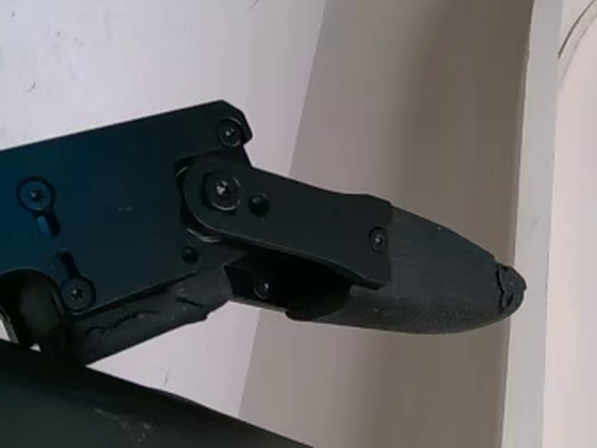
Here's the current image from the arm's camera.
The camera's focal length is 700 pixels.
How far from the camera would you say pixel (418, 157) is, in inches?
38.8

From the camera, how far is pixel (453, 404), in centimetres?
77.7

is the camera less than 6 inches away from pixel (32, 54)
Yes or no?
no

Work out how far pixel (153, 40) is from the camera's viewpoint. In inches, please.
18.6

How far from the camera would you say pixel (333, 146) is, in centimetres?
93.7

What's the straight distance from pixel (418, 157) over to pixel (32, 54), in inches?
27.8

